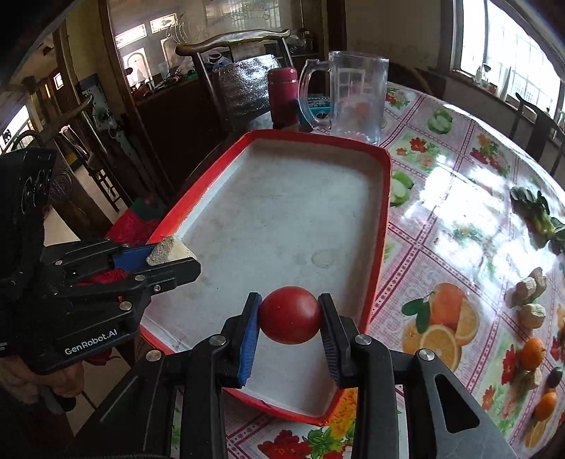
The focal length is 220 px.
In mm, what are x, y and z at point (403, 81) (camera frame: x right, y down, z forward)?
(834, -1173, 1086)

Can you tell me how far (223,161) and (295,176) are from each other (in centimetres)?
9.6

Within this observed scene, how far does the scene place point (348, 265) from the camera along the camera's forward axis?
18.5 centimetres

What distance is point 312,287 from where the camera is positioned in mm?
176

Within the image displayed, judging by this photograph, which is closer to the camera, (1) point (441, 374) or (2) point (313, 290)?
(1) point (441, 374)

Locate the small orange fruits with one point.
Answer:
(533,353)

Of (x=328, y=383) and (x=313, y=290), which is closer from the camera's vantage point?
(x=328, y=383)

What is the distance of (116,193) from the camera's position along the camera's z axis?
1574mm

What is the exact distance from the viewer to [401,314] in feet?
0.508

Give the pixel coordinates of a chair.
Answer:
(233, 39)

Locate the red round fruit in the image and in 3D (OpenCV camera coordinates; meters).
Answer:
(290, 315), at (0.001, 0.034, 0.099)

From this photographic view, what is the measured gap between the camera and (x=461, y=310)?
0.145 metres

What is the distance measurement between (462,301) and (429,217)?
10.4cm

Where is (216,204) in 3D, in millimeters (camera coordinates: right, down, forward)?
(-85, -46, 246)

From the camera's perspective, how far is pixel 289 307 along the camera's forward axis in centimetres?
10.0

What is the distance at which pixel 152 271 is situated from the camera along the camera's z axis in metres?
0.117

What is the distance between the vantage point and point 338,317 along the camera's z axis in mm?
92

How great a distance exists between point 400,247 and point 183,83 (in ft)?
3.667

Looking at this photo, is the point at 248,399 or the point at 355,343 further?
the point at 248,399
